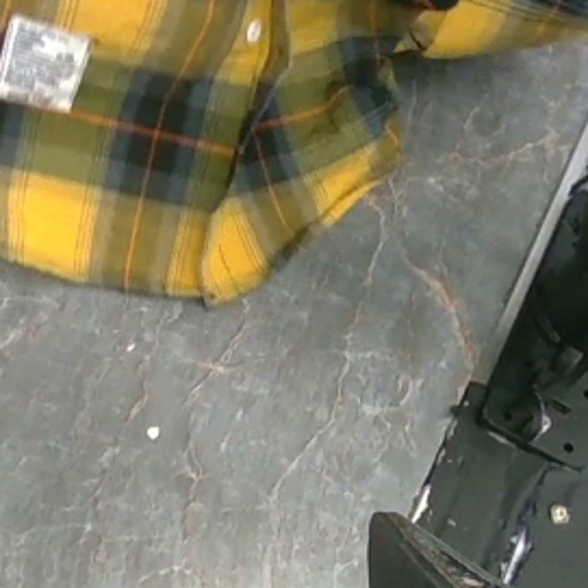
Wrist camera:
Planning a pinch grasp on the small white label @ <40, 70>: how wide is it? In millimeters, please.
Best guess: 41 mm.
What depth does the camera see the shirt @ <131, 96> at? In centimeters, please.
Close to 46.2 cm.
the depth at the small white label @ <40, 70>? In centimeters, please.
Close to 44.7 cm.
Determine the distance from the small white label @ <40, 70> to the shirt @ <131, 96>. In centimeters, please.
5.0 cm
